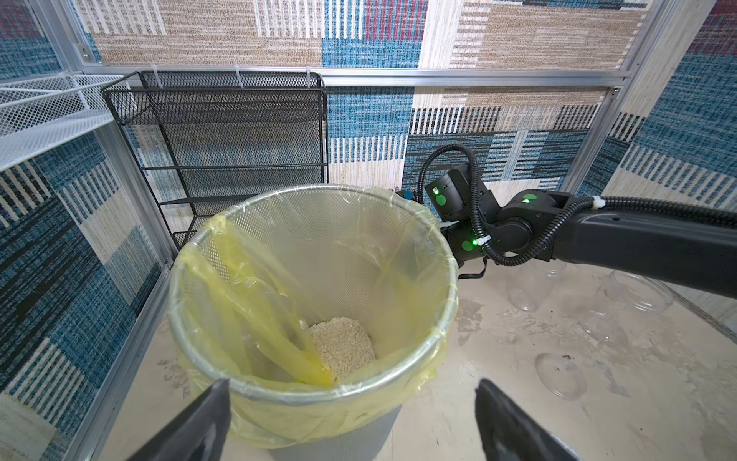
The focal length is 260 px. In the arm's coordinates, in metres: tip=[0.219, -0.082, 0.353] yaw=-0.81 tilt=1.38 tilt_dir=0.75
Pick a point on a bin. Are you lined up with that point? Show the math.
Bin: at (316, 253)
Going straight down, the gripper lands: below the image
Gap right in the image ≈ -0.055 m
Gap up in the image ≈ 0.238 m
Image right, in the arm's axes = (cos(yaw), sin(yaw)) = (cos(-0.81), sin(-0.81)) = (0.689, -0.724)
Image up, in the arm's axes = (-sin(yaw), cos(yaw)) = (0.724, 0.689)
Move = gap right × image right + gap up × image up = -0.055 × (0.689, -0.724) + 0.238 × (0.724, 0.689) = (0.134, 0.204) m
Goal = tip + move = (0.219, -0.082) + (0.134, 0.204) = (0.353, 0.122) m
Length of the move = √(0.134² + 0.204²) = 0.244 m
Lined up (within 0.02 m)? 0.244 ≥ 0.02, so no
